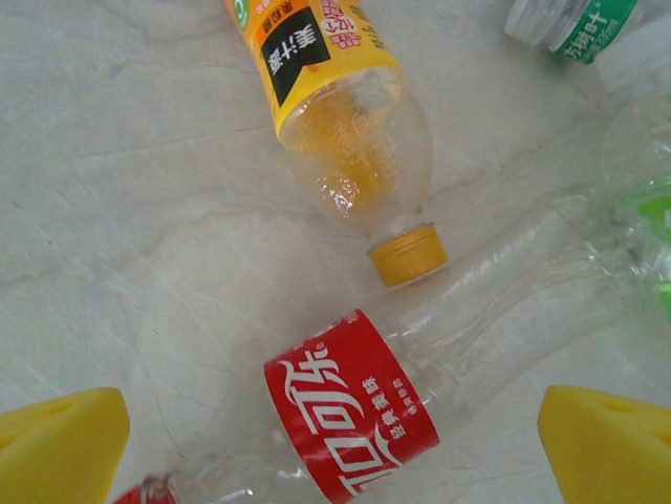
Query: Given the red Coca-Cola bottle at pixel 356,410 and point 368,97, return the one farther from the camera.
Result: Point 368,97
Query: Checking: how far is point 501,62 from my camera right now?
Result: 23.0cm
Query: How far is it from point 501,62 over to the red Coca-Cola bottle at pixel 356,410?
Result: 20.4cm
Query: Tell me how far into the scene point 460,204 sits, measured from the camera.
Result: 21.6cm
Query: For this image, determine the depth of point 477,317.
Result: 16.9cm
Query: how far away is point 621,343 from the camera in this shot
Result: 20.7cm
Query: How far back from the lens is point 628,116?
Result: 22.0cm
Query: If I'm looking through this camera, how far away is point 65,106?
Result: 21.9cm
